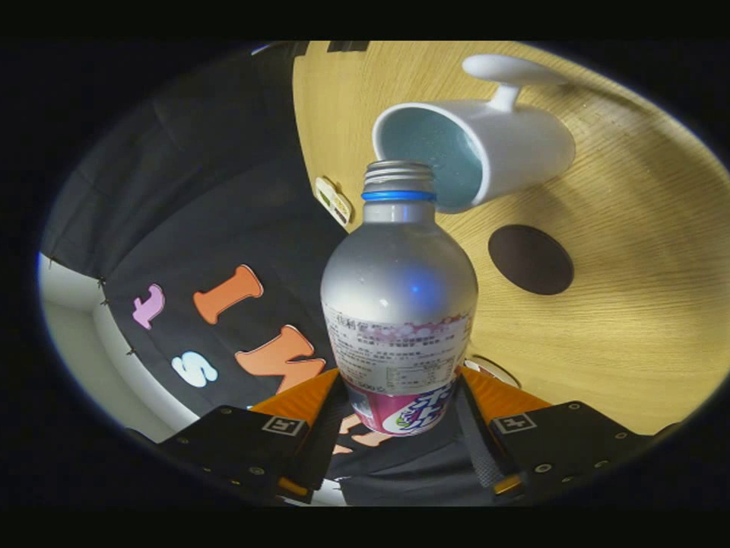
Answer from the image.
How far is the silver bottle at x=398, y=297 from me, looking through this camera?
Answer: 8.0 cm
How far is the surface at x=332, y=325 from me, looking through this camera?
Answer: 9.8 cm
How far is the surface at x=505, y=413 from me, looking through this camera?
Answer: 7.3 cm
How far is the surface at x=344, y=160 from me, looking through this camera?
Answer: 34.3 cm
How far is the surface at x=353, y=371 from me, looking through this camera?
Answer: 10.1 cm
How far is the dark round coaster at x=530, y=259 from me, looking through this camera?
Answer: 17.3 cm
